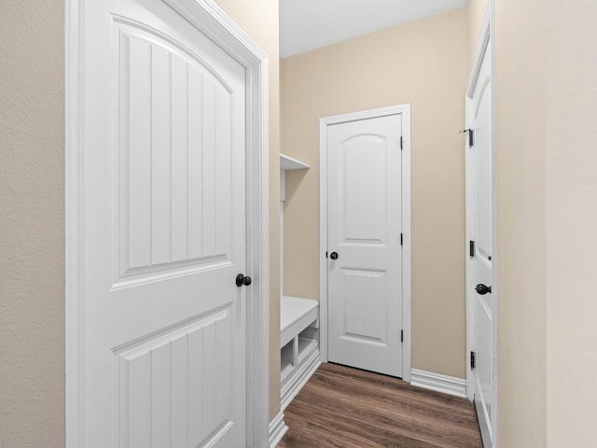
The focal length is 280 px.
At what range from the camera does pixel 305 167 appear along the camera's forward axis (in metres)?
2.44

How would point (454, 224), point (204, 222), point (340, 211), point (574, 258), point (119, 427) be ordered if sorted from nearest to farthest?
point (574, 258)
point (119, 427)
point (204, 222)
point (454, 224)
point (340, 211)

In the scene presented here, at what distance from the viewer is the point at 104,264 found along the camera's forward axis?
79 centimetres

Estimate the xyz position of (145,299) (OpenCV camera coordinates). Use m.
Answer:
(-0.50, 0.24, 0.91)

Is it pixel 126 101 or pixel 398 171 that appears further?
pixel 398 171

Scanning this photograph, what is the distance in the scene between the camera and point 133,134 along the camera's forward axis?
89 cm

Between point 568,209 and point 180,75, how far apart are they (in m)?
1.20

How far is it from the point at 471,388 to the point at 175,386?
73.2 inches

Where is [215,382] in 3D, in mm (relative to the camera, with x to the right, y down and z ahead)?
(-359, 687, 1215)

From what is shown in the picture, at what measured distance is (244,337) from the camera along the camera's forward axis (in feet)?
4.62

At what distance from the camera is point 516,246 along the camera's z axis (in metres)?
0.82

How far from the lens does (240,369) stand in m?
1.37

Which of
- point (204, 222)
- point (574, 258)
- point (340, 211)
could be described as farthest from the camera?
point (340, 211)

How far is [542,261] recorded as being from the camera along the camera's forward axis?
2.01 feet

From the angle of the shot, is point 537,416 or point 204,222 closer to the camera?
point 537,416

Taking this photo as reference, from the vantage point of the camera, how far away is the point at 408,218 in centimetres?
210

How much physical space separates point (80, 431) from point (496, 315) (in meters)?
1.38

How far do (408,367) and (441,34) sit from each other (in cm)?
244

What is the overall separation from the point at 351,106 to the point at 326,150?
40cm

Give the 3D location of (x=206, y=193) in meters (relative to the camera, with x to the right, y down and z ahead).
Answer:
(-0.38, -0.13, 1.16)

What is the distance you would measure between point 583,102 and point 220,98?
1184 mm

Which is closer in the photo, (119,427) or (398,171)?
(119,427)

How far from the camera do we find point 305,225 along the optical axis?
2486 mm
